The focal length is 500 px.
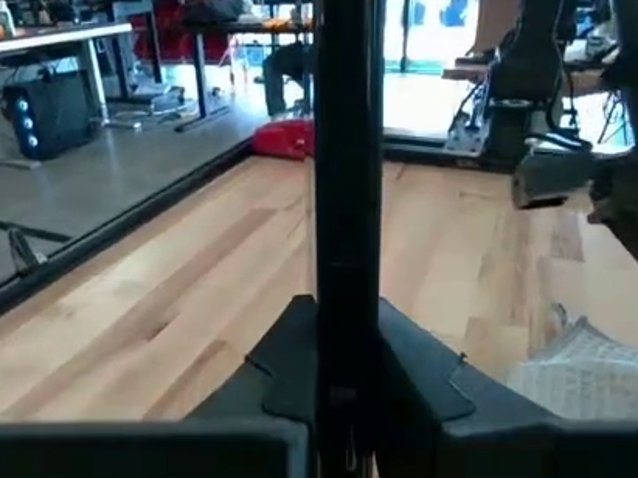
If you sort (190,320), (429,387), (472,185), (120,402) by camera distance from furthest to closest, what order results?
(472,185) > (190,320) > (120,402) > (429,387)

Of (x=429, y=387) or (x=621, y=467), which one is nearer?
(x=621, y=467)

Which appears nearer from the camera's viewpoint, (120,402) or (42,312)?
(120,402)

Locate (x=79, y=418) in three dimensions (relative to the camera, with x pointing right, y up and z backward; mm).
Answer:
(-156, -117, -318)

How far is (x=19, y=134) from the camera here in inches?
126.21

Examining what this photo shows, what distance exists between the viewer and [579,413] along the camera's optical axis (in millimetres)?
289

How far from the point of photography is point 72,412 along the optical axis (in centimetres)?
32.4

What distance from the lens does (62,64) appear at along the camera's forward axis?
3373 millimetres

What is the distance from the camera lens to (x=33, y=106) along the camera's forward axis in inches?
123.40

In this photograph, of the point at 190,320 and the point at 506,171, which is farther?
the point at 506,171

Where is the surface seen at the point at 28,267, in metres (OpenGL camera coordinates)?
(-0.265, -0.026, -0.443)

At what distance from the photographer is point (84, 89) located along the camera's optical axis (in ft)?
11.32

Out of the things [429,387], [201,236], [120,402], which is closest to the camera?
[429,387]

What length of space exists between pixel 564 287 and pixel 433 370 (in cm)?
42.7

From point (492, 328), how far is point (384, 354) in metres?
0.34

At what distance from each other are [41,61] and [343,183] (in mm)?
3880

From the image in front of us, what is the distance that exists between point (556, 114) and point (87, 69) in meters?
3.59

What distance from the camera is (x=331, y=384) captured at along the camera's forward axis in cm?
8.5

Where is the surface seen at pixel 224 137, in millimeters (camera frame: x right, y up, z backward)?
(-681, 727, -3566)

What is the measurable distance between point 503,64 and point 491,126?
3.32 inches

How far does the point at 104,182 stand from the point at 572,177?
2.99 metres

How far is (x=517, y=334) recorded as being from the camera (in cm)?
38.9

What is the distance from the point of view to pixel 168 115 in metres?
3.90
